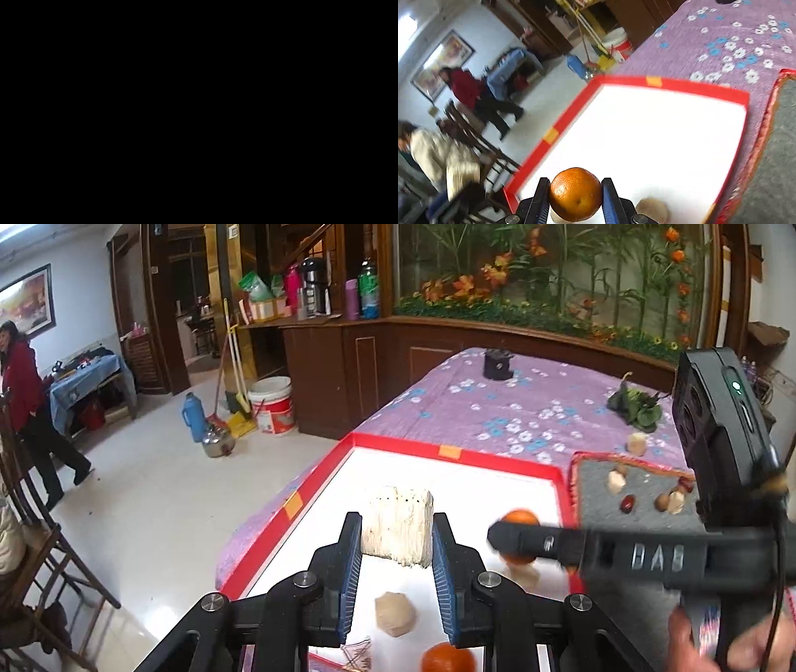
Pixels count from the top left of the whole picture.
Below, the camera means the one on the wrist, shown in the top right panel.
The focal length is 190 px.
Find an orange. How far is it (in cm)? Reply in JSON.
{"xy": [575, 194], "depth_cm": 10.4}
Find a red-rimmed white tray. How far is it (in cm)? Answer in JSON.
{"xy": [663, 90], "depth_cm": 23.6}
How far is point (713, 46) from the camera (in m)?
0.233
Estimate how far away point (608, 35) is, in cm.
190.5
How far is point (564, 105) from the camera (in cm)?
224.0
